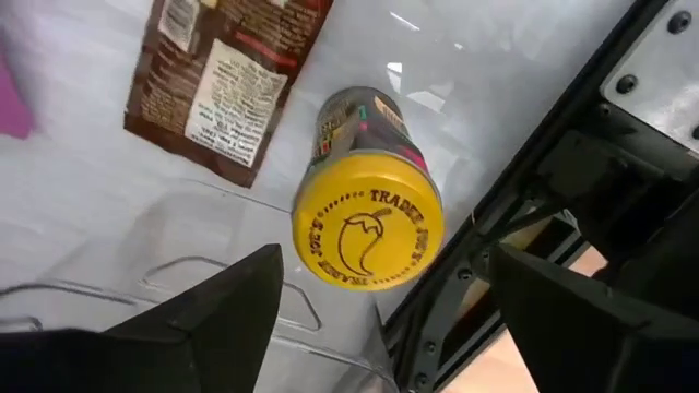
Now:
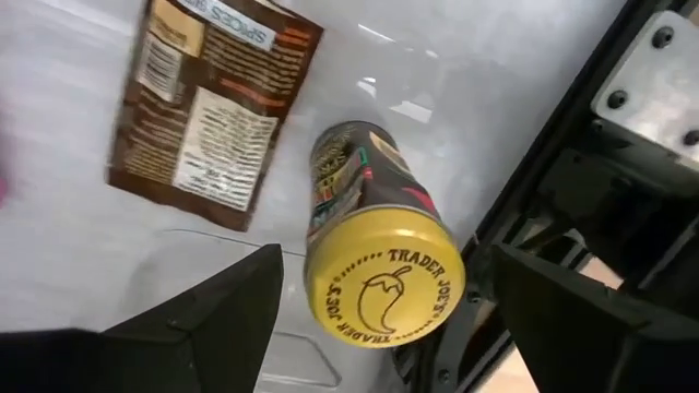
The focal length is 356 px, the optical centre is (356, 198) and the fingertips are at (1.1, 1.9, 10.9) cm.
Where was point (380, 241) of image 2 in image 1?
[363, 181]
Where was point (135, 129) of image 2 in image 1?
[153, 76]
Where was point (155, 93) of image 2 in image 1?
[173, 42]
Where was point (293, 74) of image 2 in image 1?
[304, 33]
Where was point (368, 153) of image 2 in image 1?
[368, 110]
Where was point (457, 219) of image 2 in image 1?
[456, 198]
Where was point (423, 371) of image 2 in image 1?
[408, 343]
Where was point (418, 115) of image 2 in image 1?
[433, 104]
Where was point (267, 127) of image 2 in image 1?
[276, 84]
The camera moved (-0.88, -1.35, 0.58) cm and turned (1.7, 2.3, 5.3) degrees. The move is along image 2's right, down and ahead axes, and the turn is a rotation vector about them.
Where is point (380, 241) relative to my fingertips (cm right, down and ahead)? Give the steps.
Same point in image 1: (363, 181)
Lens distortion: small
Corrected for the turn = (363, 181) rotated by (-1.7, -2.3, -5.3) degrees = (348, 192)
Disparity in y = 192 − 241 = -49 px
Pixels from centre = 192 − 198 = -6 px
Depth = (focal length × move down − pixels from centre × move ahead) / disparity = (356 × (-1.35) − (-6) × 0.58) / (-49) = (-480.6 − (-3.48)) / (-49) = -477.12 / (-49) = 9.7 cm
Right of the camera = (x − centre x) × depth / focal length = (380 − 356) × 9.7 / 356 = 0.7 cm
Down from the camera = (y − centre y) × depth / focal length = (241 − 198) × 9.7 / 356 = 1.2 cm
From the fingertips = (right, down, depth) − fingertips = (0.7, 1.2, 9.7) − (1.1, 1.9, 10.9) = (-0.4, -0.7, -1.2) cm
Between the fingers? maybe
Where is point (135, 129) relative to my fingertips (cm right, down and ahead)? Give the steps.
Same point in image 1: (153, 76)
Lens distortion: small
Corrected for the turn = (153, 76) rotated by (-1.7, -2.3, -5.3) degrees = (125, 105)
Disparity in y = 105 − 129 = -24 px
Pixels from centre = 105 − 198 = -93 px
Depth = (focal length × move down − pixels from centre × move ahead) / disparity = (356 × (-1.35) − (-93) × 0.58) / (-24) = (-480.6 − (-53.94)) / (-24) = -426.66 / (-24) = 17.8 cm
Right of the camera ≈ -11.2 cm
Down from the camera ≈ -3.5 cm
From the fingertips = (right, down, depth) − fingertips = (-11.2, -3.5, 17.8) − (1.1, 1.9, 10.9) = (-12.3, -5.4, 6.9) cm
Between the fingers? no
